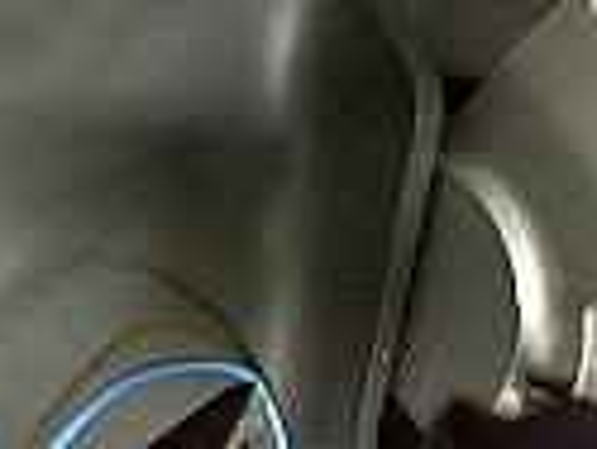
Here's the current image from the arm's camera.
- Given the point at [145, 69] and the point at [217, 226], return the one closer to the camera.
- The point at [145, 69].
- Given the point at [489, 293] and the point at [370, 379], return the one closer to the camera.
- The point at [489, 293].
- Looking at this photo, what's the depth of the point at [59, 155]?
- 5.2 inches.
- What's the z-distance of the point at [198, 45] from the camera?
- 5.6 inches.
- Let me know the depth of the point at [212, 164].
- 6.0 inches.
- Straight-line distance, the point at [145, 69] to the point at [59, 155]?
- 1.5 inches.
